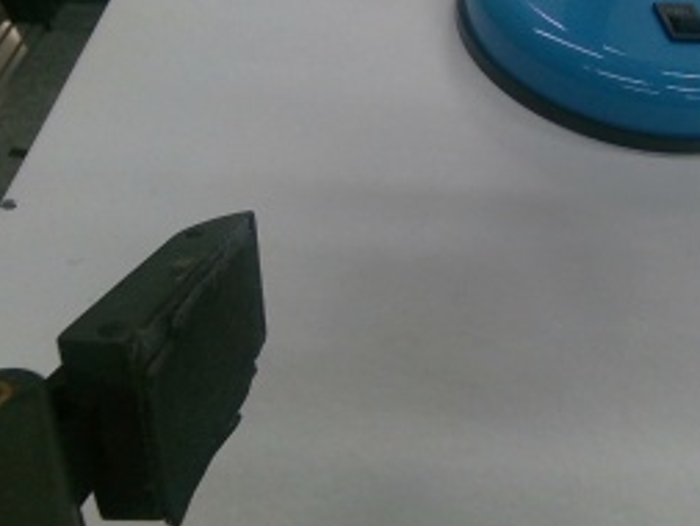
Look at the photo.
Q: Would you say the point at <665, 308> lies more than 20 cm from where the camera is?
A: No.
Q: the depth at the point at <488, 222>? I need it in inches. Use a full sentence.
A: The camera is separated from the point at <488, 222> by 7.0 in.
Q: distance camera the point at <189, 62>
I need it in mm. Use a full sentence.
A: Looking through the camera, the point at <189, 62> is about 221 mm away.
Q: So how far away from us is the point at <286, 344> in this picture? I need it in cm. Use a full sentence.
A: The point at <286, 344> sits 15.8 cm from the camera.
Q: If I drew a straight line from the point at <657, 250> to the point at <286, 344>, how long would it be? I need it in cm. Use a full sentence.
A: The segment joining the point at <657, 250> and the point at <286, 344> has a length of 11.1 cm.
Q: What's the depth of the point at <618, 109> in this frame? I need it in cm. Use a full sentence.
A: The point at <618, 109> sits 18.5 cm from the camera.
